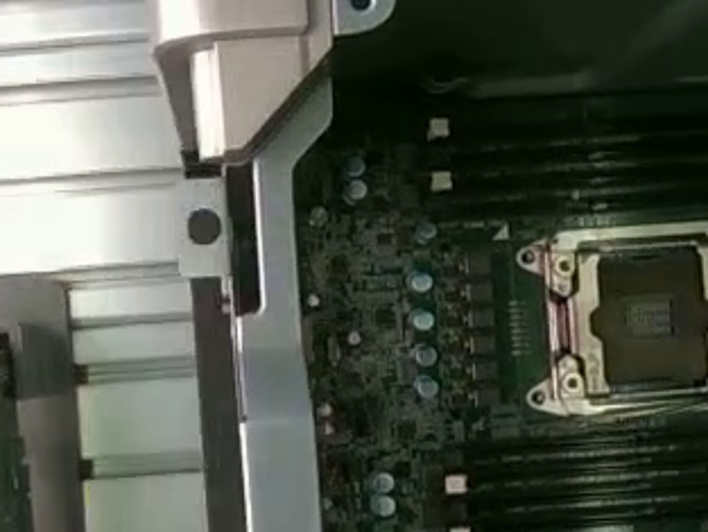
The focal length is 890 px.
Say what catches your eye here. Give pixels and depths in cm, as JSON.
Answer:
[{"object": "square processor socket", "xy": [652, 311], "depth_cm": 37.0}]

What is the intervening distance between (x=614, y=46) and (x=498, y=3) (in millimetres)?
90

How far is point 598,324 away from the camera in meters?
0.37

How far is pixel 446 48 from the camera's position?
310mm

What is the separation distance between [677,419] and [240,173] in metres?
0.23

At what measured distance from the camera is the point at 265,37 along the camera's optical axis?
0.21 metres

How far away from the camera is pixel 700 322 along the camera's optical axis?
0.37 metres

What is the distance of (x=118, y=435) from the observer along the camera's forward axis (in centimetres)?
35.8

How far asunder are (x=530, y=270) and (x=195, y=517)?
0.556 feet

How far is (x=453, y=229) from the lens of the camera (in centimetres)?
36.5

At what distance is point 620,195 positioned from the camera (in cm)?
37.4

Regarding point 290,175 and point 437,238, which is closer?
point 290,175

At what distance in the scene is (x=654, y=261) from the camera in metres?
0.37

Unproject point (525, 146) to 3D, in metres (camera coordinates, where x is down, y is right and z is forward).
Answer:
(-0.047, 0.067, 0.370)

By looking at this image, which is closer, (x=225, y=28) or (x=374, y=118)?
(x=225, y=28)

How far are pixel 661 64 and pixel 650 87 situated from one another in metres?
0.02

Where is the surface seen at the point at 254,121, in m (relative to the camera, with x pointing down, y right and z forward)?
(-0.034, -0.024, 0.210)

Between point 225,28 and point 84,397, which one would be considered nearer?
point 225,28
